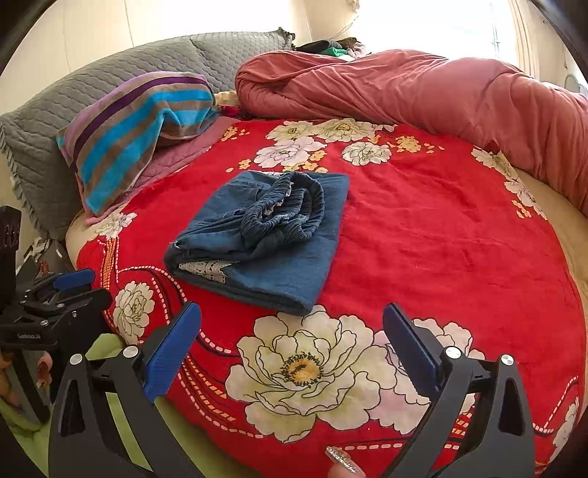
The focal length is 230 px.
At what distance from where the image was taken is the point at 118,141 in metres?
0.448

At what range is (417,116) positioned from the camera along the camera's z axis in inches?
18.05

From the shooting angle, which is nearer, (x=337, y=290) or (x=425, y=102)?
(x=337, y=290)

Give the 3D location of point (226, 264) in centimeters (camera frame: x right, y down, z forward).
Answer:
(-6.7, 2.3, 22.2)

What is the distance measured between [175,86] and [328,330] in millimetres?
823

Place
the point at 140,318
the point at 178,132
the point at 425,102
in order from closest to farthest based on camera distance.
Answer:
the point at 140,318 < the point at 425,102 < the point at 178,132

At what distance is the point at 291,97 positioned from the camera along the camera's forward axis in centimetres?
68.3

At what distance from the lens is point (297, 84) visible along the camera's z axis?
63.8cm

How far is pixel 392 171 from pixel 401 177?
25 millimetres

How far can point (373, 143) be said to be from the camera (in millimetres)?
455

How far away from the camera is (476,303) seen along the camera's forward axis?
162 millimetres

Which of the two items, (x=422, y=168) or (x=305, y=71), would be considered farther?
(x=305, y=71)

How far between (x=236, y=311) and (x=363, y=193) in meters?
0.250

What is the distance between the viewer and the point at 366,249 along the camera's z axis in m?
0.243

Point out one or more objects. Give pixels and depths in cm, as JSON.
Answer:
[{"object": "folded pants", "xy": [264, 235], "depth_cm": 23.0}]

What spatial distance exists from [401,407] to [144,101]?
0.841 metres

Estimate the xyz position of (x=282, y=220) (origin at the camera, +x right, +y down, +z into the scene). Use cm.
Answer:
(-1.1, -2.3, 23.4)

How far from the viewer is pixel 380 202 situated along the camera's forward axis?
30.9 centimetres
